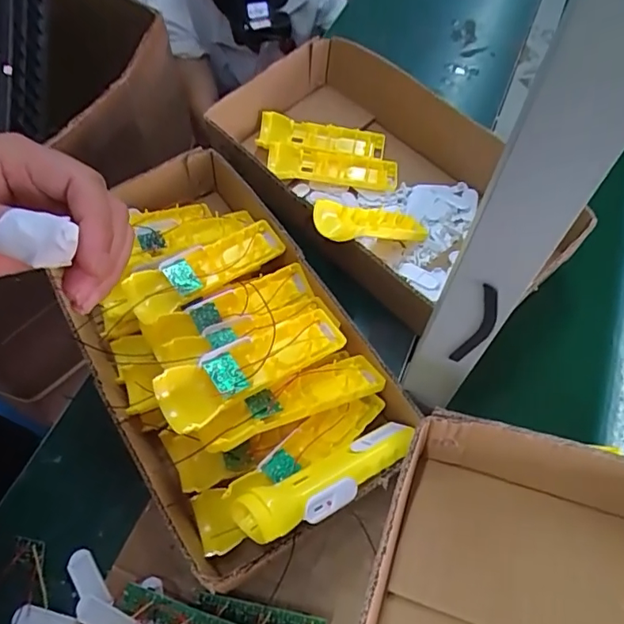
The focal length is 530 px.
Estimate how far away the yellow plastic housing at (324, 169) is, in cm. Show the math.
Endpoints: (267, 158), (397, 180)
True span ≈ 16.6 cm
Span in pixels = √((397 − 267)² + (180 − 158)²) = 132 px
Distance = focal length × true span ÷ span in pixels = 530 × 16.6 ÷ 132 = 66.7 cm
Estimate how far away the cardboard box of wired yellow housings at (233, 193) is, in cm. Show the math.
Endpoints: (143, 173), (365, 497)
True span ≈ 36.8 cm
Span in pixels = √((365 − 143)² + (497 − 173)²) = 393 px
Distance = focal length × true span ÷ span in pixels = 530 × 36.8 ÷ 393 = 49.6 cm
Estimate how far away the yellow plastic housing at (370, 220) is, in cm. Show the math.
Endpoints: (312, 218), (426, 236)
True span ≈ 12.7 cm
Span in pixels = √((426 − 312)² + (236 − 218)²) = 115 px
Distance = focal length × true span ÷ span in pixels = 530 × 12.7 ÷ 115 = 58.5 cm
